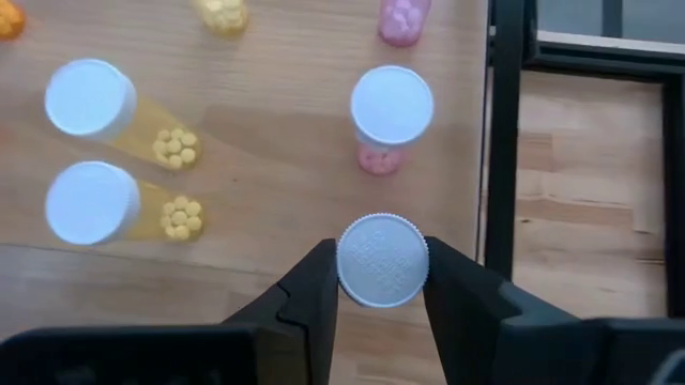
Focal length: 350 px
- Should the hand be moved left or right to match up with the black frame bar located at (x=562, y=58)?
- right
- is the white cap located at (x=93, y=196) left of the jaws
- yes
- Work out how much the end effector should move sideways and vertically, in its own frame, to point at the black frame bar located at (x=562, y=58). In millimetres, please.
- 189 millimetres to the right / 61 millimetres up
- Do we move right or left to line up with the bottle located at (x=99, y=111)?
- left
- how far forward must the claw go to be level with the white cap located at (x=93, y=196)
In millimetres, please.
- 5 millimetres
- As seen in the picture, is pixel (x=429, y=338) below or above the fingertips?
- below
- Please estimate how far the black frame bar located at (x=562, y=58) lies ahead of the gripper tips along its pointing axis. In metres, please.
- 0.250 metres
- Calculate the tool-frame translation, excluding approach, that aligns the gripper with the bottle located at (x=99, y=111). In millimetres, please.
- 93 millimetres to the left / 41 millimetres up
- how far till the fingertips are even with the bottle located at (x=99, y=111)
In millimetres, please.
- 18 millimetres
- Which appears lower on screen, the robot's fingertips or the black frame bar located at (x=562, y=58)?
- the robot's fingertips
